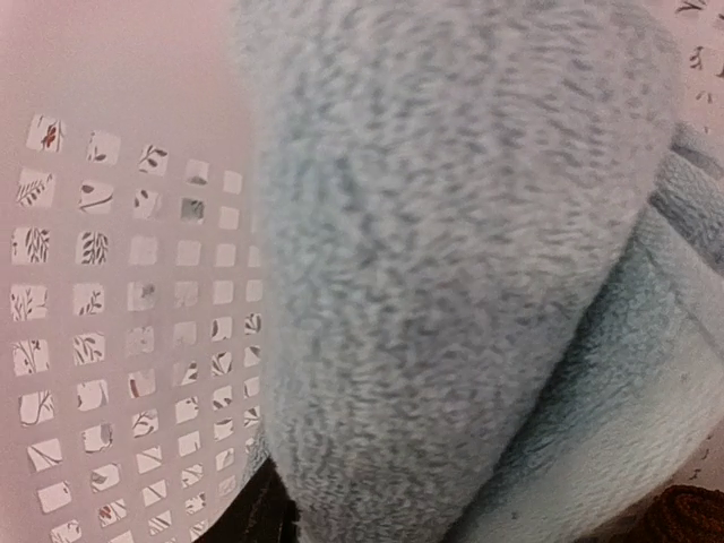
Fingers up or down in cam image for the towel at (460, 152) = up
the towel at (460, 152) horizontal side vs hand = right
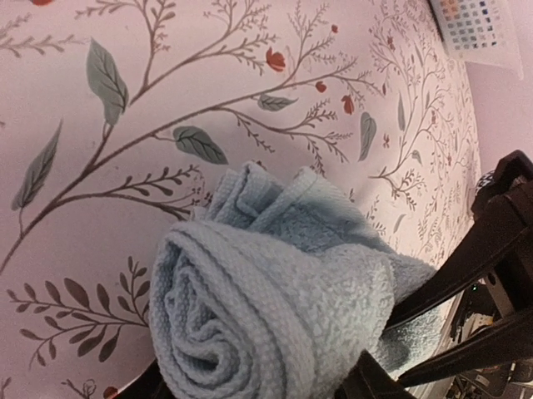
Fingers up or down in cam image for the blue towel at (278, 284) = up
